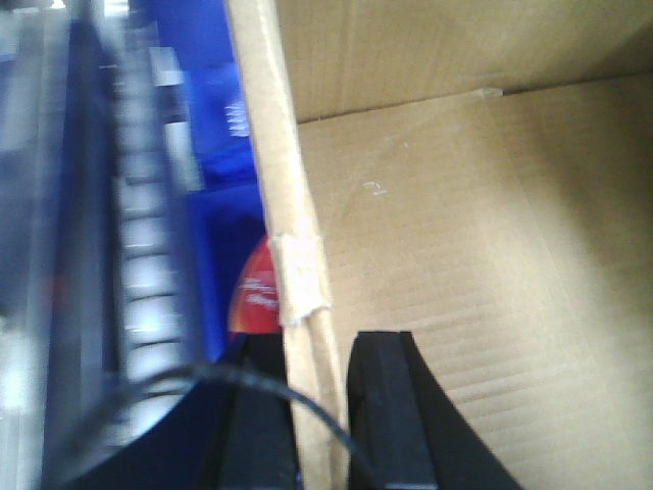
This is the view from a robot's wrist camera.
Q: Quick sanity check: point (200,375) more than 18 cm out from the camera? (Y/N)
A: N
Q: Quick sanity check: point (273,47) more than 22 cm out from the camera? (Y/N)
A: N
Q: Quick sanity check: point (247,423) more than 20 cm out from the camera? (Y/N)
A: N
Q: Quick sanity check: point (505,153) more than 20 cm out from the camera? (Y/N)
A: Y
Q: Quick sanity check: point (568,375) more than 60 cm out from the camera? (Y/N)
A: N
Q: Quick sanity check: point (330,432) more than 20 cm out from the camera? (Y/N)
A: N
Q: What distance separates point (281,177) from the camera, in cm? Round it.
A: 10
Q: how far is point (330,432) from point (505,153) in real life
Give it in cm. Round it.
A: 29
